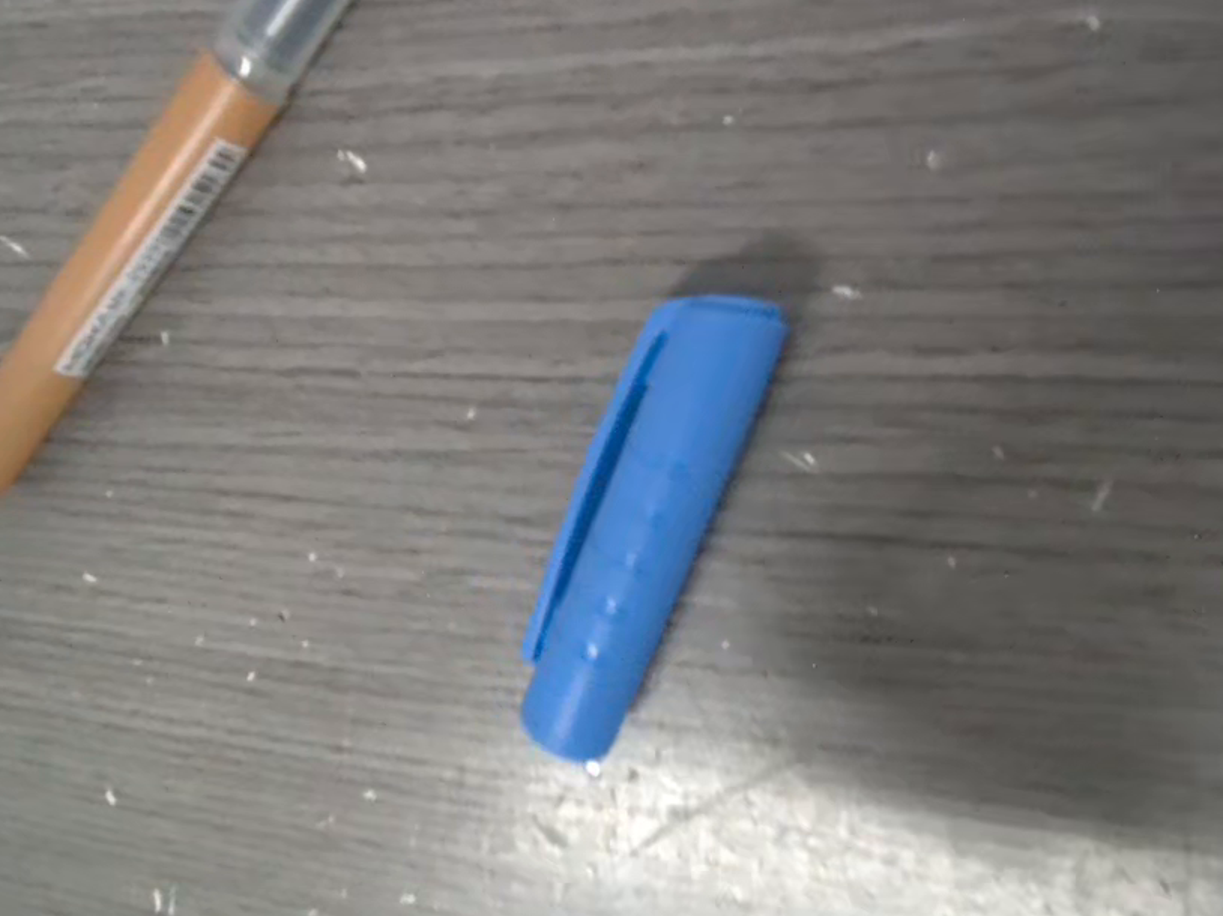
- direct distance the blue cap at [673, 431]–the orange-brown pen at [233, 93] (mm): 72
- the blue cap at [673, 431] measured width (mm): 17
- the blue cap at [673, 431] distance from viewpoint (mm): 118
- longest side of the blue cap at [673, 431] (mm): 57
